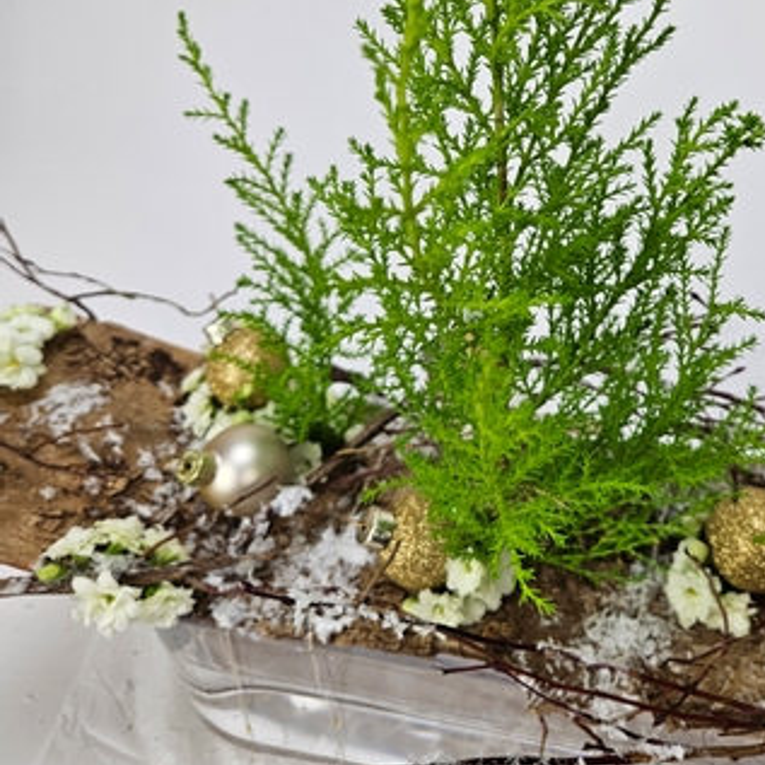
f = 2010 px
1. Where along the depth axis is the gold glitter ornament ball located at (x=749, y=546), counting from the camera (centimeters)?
Around 47.2 centimeters.
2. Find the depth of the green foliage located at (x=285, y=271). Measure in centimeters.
It's about 51.1 centimeters away.
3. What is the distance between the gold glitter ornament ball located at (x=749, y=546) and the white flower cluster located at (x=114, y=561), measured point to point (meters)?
Straight line: 0.150 meters.
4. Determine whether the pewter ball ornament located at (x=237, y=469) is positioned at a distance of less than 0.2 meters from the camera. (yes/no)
no
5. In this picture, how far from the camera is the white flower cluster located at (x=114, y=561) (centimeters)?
47.5 centimeters or so.
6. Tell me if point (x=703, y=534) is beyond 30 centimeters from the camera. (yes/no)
yes
